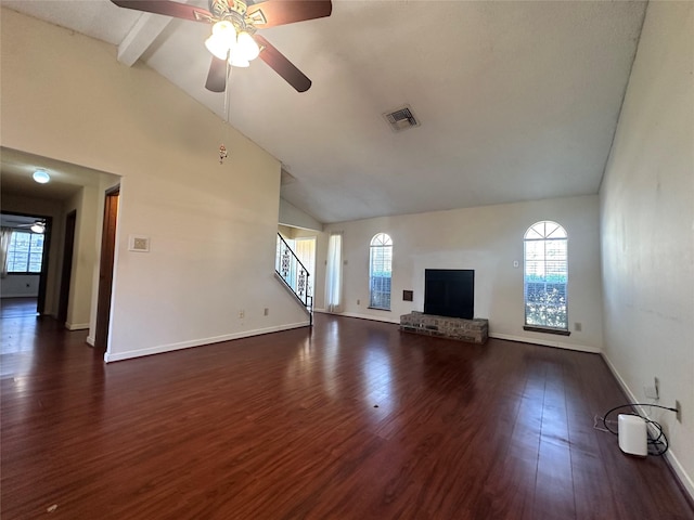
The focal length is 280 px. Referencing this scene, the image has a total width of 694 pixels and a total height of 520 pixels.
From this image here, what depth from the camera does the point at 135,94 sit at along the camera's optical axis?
3.66 metres

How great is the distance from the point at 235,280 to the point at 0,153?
3.03m

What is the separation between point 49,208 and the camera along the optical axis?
638cm

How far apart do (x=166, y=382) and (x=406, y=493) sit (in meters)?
2.59

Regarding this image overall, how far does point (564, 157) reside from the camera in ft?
13.0

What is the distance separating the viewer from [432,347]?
4.75 m

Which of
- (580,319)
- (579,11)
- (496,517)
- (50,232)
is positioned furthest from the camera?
(50,232)

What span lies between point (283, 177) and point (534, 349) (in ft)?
19.1

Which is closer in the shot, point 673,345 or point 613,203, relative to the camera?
point 673,345

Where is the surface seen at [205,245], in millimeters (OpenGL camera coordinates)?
(-2208, 228, -4387)

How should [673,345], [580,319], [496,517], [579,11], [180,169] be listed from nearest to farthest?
[496,517] → [673,345] → [579,11] → [180,169] → [580,319]

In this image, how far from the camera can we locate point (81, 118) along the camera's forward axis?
324cm

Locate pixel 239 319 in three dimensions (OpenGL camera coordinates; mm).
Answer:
(-1870, -1024, -4871)

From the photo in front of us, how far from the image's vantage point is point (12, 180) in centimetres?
494

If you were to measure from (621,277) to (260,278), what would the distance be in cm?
508

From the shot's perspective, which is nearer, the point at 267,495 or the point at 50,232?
the point at 267,495

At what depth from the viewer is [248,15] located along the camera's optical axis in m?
2.00

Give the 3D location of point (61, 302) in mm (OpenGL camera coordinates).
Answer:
(-5865, -879, -5770)

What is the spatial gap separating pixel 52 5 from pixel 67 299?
5.07 meters

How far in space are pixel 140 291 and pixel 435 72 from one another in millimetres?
4462

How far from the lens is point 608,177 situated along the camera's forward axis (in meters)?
3.81

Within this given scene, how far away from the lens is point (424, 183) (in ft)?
17.5

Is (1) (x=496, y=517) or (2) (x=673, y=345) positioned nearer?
(1) (x=496, y=517)
